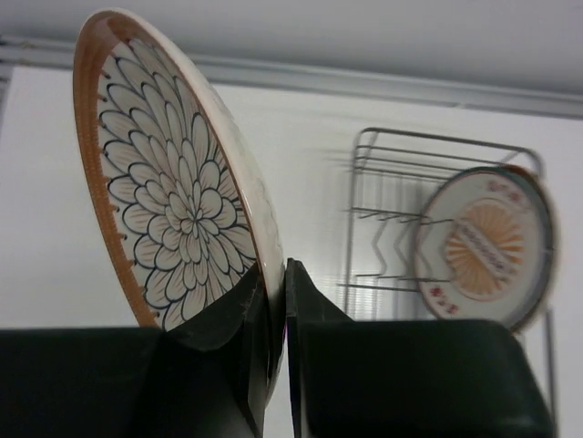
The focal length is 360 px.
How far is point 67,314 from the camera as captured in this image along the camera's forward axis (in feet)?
1.517

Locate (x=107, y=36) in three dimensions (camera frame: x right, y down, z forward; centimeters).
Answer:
(-8.2, -8.0, 15.4)

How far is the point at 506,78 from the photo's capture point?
2.101ft

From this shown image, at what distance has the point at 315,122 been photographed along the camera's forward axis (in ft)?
1.847

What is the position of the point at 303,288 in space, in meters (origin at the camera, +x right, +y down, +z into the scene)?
(0.003, 0.020, 0.103)

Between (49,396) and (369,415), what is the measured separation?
2.7cm

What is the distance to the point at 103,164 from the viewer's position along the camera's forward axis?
0.207 meters

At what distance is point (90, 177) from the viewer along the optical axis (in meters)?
0.212

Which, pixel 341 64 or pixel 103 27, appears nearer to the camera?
pixel 103 27

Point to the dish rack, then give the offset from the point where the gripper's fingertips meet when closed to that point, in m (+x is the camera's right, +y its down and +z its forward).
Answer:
[437, 139], offset (0.241, -0.150, 0.435)

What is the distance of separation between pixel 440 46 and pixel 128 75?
554 millimetres

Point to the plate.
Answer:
[174,202]

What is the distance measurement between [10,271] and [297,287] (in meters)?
0.523

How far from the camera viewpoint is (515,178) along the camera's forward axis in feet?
1.259

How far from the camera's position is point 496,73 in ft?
2.076

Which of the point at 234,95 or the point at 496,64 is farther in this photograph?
the point at 496,64

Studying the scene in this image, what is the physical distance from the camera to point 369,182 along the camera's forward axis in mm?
554

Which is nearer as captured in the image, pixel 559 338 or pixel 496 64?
pixel 559 338

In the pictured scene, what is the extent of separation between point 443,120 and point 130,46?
1.811 feet
